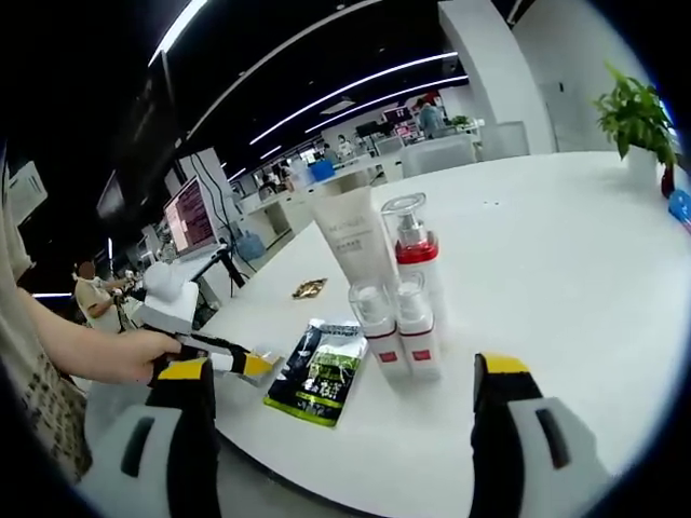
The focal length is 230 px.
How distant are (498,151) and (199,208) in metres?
2.022

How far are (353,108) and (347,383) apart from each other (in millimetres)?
5872

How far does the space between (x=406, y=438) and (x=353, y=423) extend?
0.058 m

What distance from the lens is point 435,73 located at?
3.610 metres

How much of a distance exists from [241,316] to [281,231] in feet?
11.148

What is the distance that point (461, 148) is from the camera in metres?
0.952

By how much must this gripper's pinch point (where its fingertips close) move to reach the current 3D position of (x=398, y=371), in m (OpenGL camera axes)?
(0.043, -0.054, -0.068)

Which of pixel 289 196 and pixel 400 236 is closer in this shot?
pixel 400 236

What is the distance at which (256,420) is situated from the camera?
0.217m

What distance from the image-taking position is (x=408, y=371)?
0.195 metres

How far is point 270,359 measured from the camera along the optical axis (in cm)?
30.4

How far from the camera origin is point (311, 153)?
4940 millimetres

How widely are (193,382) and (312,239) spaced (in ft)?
2.318

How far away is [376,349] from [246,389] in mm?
223

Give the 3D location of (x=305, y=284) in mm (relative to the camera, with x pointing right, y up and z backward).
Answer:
(-83, -57, -492)

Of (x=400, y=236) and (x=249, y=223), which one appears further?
(x=249, y=223)

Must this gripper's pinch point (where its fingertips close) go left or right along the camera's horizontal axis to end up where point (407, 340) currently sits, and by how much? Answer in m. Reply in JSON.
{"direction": "right", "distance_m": 0.040}

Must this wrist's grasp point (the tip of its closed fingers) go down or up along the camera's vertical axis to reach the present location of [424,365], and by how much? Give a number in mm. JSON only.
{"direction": "down", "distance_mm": 40}

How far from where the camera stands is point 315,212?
20.0 centimetres

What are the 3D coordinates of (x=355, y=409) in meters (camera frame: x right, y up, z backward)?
(0.013, -0.157, -0.198)

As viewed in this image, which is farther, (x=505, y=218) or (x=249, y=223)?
(x=249, y=223)

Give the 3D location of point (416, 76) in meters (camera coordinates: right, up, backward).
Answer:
(1.708, 4.264, -3.814)

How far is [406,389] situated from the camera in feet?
0.648

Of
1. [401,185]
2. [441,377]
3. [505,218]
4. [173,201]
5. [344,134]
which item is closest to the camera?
[441,377]

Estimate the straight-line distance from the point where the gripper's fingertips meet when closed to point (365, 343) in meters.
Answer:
0.160

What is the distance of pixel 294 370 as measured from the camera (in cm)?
27.5

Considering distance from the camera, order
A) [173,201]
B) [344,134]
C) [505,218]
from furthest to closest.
[344,134] → [173,201] → [505,218]
